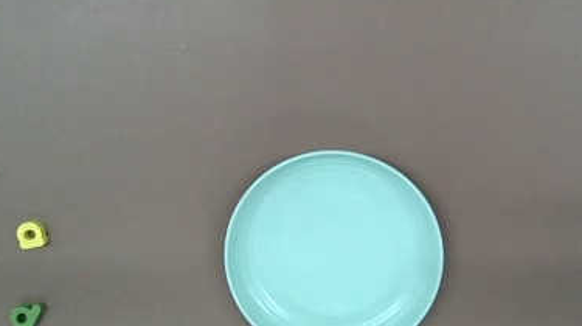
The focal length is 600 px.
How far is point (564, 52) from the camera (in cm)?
53.7
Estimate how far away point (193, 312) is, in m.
0.58
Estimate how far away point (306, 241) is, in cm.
56.2
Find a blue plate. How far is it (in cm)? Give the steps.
Position in the image: (336, 246)
Endpoints: (225, 256), (443, 256)
Size in pixels = 443 - 225 = 218 px
True size ~ 19.9 cm
Distance from the camera = focal length * true size / size in pixels = 600 * 19.9 / 218 = 54.8 cm
